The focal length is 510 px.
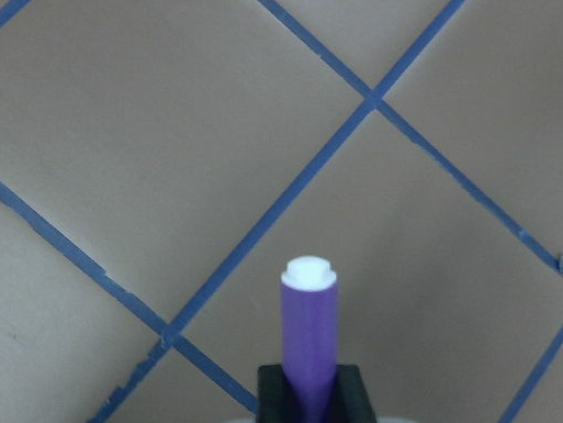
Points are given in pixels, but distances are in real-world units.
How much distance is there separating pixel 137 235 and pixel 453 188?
0.820 ft

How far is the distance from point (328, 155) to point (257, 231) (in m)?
0.082

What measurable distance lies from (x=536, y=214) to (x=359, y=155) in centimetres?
16.0

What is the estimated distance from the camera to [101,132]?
0.361m

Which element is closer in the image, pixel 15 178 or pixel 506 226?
pixel 15 178

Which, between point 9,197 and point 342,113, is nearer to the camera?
point 9,197

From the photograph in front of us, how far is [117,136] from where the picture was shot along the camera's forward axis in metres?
0.363

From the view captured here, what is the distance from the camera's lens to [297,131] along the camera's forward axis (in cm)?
39.2

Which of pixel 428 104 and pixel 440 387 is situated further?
pixel 428 104

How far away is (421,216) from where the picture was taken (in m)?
0.405

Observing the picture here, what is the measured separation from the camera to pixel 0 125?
347 millimetres

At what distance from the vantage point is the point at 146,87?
14.61 inches

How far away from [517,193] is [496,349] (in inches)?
5.04

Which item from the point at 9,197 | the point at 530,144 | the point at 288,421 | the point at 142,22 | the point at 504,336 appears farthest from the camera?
the point at 530,144

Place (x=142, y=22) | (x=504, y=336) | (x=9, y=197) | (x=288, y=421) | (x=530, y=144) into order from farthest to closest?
(x=530, y=144) > (x=504, y=336) > (x=142, y=22) > (x=9, y=197) > (x=288, y=421)

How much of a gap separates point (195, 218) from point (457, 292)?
0.694ft

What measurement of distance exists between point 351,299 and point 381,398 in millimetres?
76

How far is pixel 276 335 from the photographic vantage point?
36.9 cm

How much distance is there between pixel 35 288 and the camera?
33.8 centimetres

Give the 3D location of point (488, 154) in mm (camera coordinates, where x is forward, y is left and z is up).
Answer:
(426, -171, 47)

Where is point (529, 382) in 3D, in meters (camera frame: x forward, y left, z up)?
(0.407, -0.196, -0.136)

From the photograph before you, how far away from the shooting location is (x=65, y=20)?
0.365 m

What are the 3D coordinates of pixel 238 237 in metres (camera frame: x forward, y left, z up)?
(0.372, 0.031, -0.019)
